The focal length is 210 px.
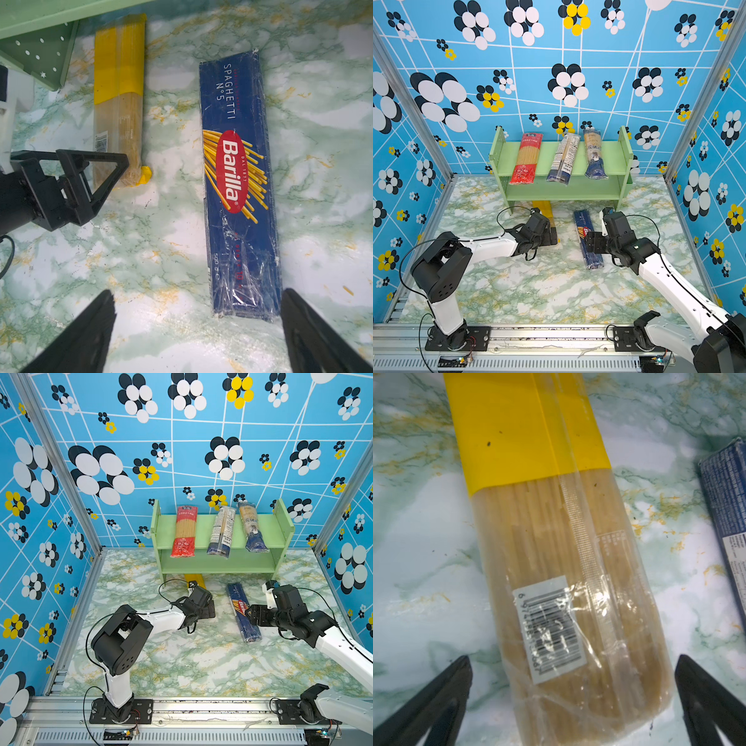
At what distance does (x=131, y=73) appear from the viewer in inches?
11.72

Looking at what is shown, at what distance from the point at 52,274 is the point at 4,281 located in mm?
108

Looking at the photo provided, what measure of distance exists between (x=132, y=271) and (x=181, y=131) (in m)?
0.19

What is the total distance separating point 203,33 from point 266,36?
0.09 m

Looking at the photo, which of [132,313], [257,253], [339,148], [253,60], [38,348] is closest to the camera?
[257,253]

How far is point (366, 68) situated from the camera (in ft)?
0.70

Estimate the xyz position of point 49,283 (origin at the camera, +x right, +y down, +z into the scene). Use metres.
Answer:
(-0.209, 0.138, 0.332)

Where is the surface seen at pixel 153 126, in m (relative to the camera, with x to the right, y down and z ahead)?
(-0.047, -0.082, 0.306)

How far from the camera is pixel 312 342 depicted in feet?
0.22

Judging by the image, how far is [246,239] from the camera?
0.20 m

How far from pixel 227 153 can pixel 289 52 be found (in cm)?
15.3

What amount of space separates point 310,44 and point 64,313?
18.45 inches

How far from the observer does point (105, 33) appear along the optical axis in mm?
331

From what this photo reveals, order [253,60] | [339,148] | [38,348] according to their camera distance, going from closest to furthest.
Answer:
[339,148] < [253,60] < [38,348]

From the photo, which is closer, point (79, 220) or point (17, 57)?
point (79, 220)

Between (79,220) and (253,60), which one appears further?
(253,60)

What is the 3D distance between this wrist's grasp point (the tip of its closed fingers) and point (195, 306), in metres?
0.17

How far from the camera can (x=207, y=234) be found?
0.717 feet

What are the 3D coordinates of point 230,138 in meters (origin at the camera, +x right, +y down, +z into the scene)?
(0.048, -0.049, 0.219)

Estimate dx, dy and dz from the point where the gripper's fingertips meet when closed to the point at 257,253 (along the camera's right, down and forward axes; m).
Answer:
(0.063, 0.011, 0.096)

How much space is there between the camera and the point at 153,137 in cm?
30.3

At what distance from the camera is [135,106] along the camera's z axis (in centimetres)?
28.8

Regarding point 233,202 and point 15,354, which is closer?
point 233,202

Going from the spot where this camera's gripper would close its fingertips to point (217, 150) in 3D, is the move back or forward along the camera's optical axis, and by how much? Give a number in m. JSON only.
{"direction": "forward", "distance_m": 0.125}

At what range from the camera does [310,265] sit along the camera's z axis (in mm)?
207

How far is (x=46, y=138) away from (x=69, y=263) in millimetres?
218

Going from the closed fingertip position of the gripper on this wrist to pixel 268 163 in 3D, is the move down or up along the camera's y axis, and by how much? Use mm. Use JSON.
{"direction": "up", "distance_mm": 71}
